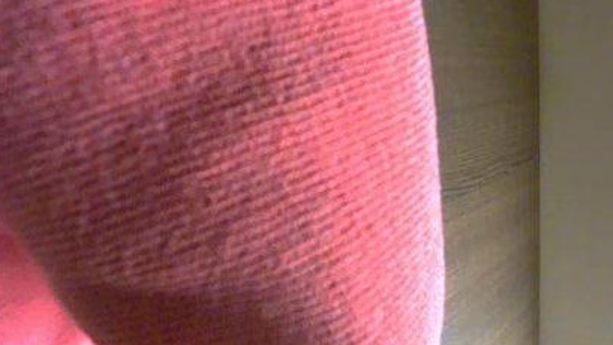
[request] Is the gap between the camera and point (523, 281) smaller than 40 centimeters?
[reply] no
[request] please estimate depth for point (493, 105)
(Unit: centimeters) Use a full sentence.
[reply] From the viewpoint of this photo, point (493, 105) is 51.7 centimeters away.
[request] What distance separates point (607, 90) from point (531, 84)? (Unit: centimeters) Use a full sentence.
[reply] As the crow flies, point (607, 90) to point (531, 84) is 9.1 centimeters.
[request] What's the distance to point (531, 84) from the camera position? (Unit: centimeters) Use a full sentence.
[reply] From where the picture was taken, point (531, 84) is about 58.7 centimeters away.
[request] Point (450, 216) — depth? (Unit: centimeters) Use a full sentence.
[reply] The camera sees point (450, 216) at a depth of 46.8 centimeters.
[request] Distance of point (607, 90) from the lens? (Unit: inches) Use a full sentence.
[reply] From the viewpoint of this photo, point (607, 90) is 22.0 inches away.
